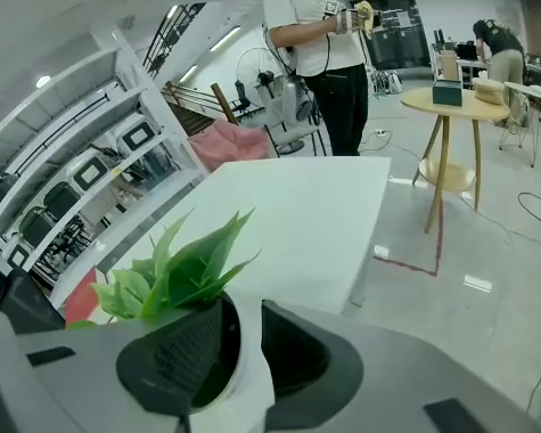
Operator: Distance of point (x=240, y=83) from the lens? Round it.
Robot: 13 ft
Operator: Distance of point (x=317, y=129) from the lens? Round it.
Robot: 5 ft
Operator: Distance of point (x=303, y=130) from the lens? Round it.
Robot: 5 ft
Operator: Distance of point (x=141, y=136) from the lens? Round it.
Robot: 3 ft
Operator: Distance of point (x=277, y=115) from the lens? Round it.
Robot: 6 ft
Operator: Distance of point (x=296, y=152) from the lens? Round it.
Robot: 8 ft
Operator: How far is point (x=240, y=83) from point (x=246, y=205)? Round it.
Robot: 17 ft
